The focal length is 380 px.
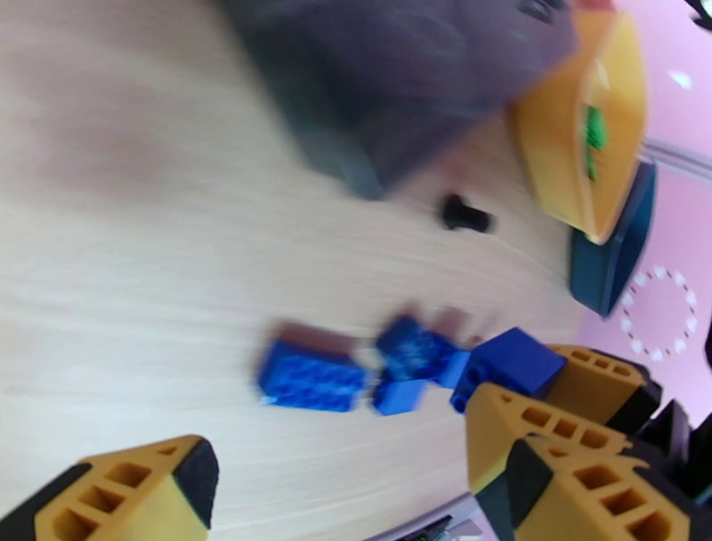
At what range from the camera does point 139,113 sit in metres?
0.117

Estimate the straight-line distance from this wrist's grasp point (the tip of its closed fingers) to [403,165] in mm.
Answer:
98

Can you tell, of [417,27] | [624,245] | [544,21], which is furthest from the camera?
[624,245]

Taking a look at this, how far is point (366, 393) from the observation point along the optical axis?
10.22 inches

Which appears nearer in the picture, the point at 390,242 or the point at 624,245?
the point at 390,242

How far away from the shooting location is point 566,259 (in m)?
0.401

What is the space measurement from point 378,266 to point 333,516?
25.5cm

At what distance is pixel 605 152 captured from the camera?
1.052 ft

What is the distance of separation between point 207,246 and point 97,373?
0.085 meters

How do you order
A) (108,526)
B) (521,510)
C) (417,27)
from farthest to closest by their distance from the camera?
(417,27), (521,510), (108,526)

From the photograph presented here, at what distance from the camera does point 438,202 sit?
0.233 metres

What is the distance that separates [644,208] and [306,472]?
1.983 ft

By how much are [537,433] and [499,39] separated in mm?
160

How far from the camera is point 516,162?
270 mm

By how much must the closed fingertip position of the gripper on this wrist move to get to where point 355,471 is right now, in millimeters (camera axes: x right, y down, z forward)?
(-5, 119, 204)

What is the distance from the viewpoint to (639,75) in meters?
0.275

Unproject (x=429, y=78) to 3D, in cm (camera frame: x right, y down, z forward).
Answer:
(2.6, -7.3, 12.1)

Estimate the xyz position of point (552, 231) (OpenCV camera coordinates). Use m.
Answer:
(0.202, -0.049, 0.350)

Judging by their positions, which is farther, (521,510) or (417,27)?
(417,27)

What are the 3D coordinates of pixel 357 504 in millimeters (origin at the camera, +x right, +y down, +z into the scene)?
(-2, 226, 323)

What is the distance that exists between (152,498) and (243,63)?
0.158 metres

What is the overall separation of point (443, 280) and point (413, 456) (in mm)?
197

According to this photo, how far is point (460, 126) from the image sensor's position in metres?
0.138

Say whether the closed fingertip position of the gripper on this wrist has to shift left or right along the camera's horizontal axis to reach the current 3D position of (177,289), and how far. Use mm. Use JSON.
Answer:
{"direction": "left", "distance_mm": 85}

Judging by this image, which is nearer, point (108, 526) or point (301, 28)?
point (108, 526)

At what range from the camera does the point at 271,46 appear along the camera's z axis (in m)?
0.101

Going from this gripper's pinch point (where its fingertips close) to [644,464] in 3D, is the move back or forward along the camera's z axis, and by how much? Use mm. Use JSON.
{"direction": "back", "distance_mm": 31}
